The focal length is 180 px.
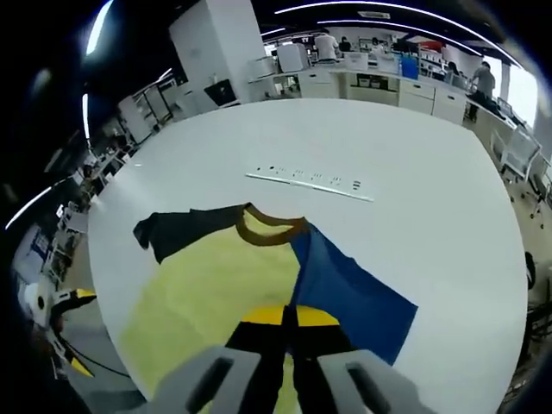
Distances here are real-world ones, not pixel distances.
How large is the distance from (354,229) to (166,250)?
1.258 feet

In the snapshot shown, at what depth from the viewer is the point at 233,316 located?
230mm

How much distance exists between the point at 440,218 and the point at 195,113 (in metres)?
3.57

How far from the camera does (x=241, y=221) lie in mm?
332

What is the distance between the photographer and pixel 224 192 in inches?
16.05

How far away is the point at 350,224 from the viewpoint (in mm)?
285

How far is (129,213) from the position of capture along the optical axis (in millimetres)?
497

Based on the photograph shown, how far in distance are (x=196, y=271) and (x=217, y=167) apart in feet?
1.06

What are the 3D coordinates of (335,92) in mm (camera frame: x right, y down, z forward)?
(585, -1532, 1715)

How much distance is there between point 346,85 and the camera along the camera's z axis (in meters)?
2.01

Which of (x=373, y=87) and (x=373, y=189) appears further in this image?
(x=373, y=87)

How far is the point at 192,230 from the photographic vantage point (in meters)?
0.35

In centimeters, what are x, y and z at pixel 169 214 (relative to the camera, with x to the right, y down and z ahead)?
(-30.8, -1.8, 41.0)

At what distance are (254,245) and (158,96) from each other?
693.7cm

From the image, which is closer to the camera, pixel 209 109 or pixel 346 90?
pixel 346 90

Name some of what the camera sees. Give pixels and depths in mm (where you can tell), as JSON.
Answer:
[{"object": "blue sleeve", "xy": [345, 297]}, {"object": "thin strip", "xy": [309, 185], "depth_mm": 361}]

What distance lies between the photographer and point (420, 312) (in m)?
0.17

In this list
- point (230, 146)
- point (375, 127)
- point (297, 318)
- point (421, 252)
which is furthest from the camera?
point (230, 146)
